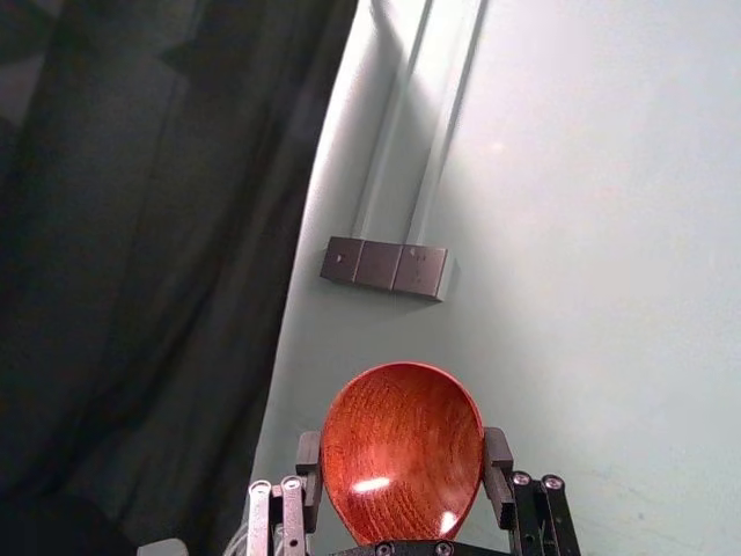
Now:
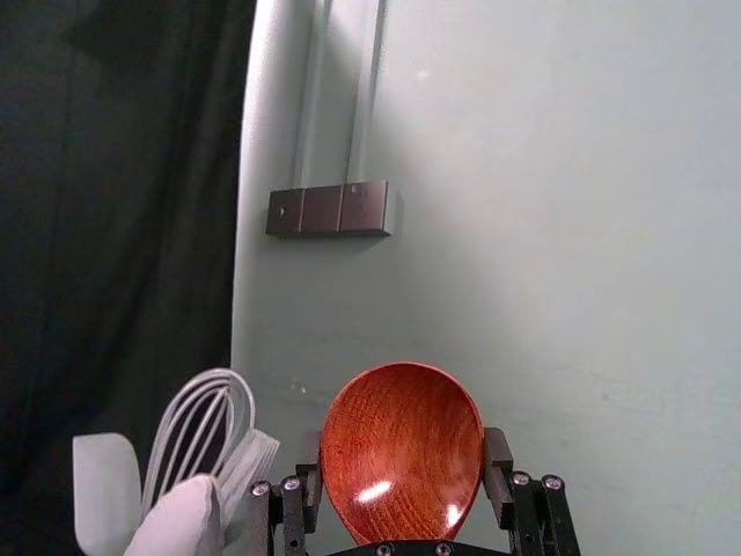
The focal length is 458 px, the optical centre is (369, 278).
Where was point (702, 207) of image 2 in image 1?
out of view
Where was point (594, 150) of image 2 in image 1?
[665, 257]
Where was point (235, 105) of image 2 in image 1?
[309, 147]
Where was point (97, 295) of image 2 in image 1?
[156, 317]
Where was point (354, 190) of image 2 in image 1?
[413, 253]
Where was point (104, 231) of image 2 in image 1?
[172, 257]
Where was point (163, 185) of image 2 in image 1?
[231, 219]
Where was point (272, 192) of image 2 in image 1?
[332, 237]
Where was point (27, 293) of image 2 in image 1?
[95, 310]
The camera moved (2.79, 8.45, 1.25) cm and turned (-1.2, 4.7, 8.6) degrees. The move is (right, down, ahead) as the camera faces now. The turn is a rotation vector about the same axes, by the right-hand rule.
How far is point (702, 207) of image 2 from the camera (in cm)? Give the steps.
Same point in image 1: out of view, so can't triangulate
Estimated depth ~ 57.8 cm
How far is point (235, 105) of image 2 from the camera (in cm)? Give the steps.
Same point in image 1: (309, 147)
Lens distortion: small
Corrected for the turn = (309, 147) rotated by (1.2, -4.7, -8.6) degrees = (250, 148)
Shift in y = 148 - 105 = 43 px
Pixels from centre = 148 - 278 = -130 px
Depth = (focal length * move down - pixels from centre * move ahead) / shift = (458 * 8.45 - (-130) * 1.25) / 43 = (3870.1 - (-162.5)) / 43 = 4032.6 / 43 = 93.8 cm
